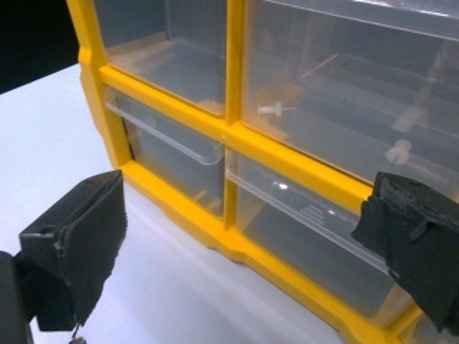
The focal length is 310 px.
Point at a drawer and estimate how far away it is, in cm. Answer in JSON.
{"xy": [274, 204], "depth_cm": 16.4}
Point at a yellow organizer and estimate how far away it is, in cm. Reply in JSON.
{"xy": [263, 99], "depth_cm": 15.1}
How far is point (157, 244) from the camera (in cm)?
25.8
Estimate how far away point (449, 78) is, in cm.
9.8
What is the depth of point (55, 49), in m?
0.56
